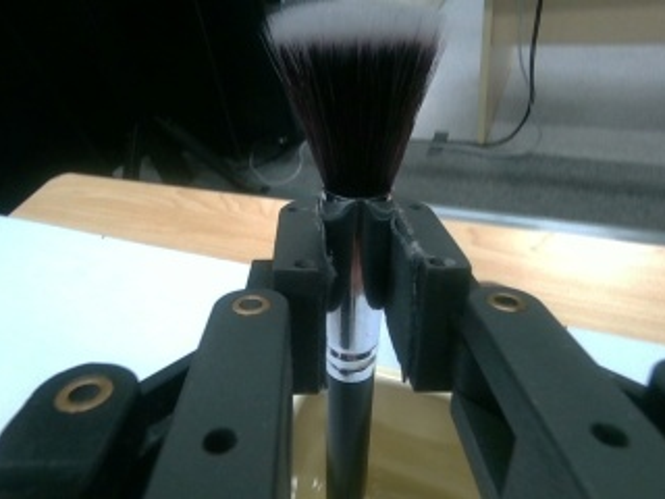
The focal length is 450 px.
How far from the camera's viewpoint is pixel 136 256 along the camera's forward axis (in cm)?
40.6

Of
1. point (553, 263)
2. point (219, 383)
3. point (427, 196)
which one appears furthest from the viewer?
point (427, 196)

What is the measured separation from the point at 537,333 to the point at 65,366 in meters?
0.359

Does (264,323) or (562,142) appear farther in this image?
(562,142)

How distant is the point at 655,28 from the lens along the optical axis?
111.2cm

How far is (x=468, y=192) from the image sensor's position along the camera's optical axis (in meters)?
1.364

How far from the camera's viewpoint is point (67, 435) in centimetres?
5.4

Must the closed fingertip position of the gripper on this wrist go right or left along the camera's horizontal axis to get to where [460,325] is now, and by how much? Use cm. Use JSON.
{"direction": "right", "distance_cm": 1.7}

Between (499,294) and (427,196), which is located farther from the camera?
(427,196)

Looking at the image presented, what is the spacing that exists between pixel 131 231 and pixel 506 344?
458 millimetres

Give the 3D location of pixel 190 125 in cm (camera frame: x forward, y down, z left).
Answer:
(151.7, -42.1, 48.4)

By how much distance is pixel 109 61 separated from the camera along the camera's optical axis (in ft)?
3.946

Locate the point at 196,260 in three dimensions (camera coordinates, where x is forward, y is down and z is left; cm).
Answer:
(38.7, 1.0, 11.8)

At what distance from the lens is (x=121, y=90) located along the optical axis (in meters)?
1.275

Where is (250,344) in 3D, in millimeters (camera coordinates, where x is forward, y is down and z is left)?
(68, 14, 12)

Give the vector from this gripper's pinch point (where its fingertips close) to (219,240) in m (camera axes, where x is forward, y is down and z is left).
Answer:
(0.315, -0.018, 0.113)

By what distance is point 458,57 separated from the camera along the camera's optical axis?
1.669m

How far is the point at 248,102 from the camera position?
4.833ft

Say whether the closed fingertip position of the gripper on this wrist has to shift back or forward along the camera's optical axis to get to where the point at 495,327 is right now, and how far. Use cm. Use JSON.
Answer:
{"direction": "back", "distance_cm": 4.2}

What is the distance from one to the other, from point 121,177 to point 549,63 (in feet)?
5.260

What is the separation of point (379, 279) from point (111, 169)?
140.8 cm

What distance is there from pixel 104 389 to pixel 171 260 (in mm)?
349

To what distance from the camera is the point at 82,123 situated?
1.208 m

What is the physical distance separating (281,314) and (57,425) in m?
0.034

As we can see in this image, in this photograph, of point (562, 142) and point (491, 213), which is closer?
point (491, 213)

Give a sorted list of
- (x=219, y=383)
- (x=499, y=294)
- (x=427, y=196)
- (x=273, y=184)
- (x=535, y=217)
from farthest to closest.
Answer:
(x=273, y=184), (x=427, y=196), (x=535, y=217), (x=499, y=294), (x=219, y=383)

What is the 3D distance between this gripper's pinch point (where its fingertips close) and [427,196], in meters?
1.318
